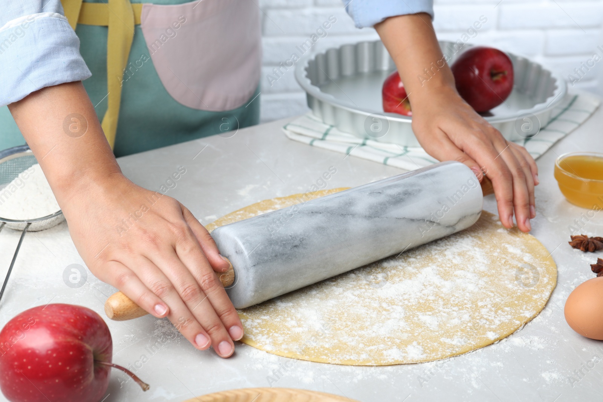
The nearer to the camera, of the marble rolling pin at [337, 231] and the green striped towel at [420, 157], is the marble rolling pin.
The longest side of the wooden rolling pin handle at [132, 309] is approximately 10.7 cm.
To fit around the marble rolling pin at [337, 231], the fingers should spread 6.8 cm.
